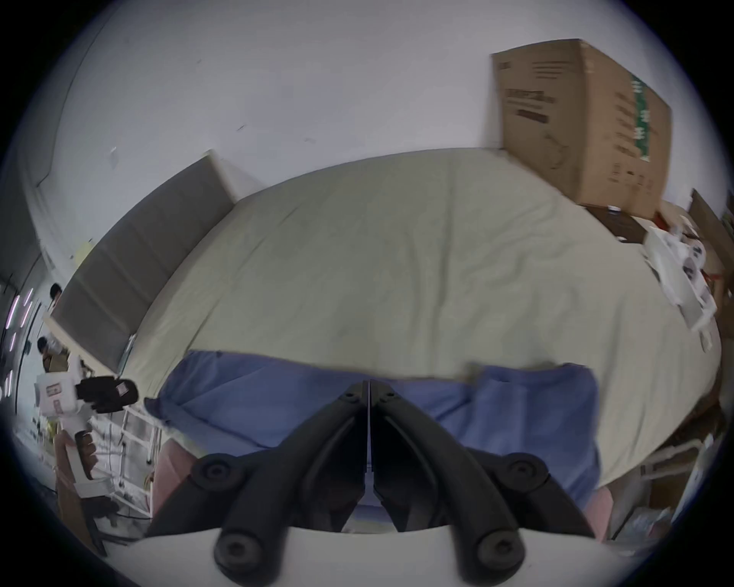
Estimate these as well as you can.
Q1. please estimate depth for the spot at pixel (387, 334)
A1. 28.2 centimetres

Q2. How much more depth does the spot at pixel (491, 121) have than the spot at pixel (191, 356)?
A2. 34.8 centimetres

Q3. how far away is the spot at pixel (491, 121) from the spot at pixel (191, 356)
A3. 136.6 centimetres

